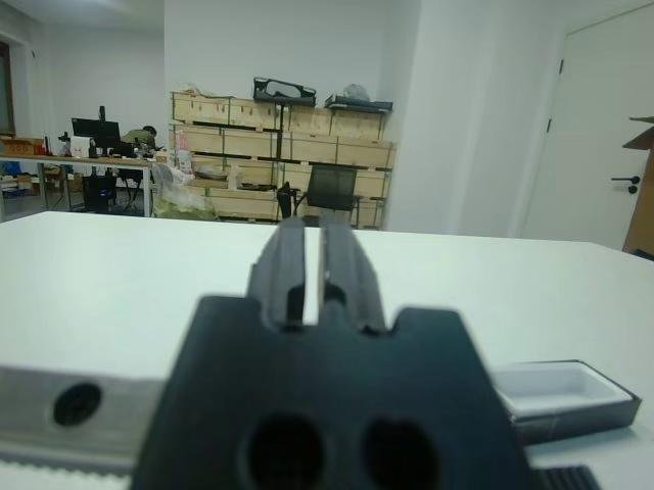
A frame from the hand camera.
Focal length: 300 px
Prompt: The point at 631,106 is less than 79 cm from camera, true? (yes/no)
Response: No

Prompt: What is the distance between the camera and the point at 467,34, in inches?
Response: 94.0 in

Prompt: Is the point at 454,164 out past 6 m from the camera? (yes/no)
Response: No

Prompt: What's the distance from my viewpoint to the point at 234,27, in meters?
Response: 2.758 m

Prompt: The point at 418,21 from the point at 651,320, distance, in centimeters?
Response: 274.4 cm

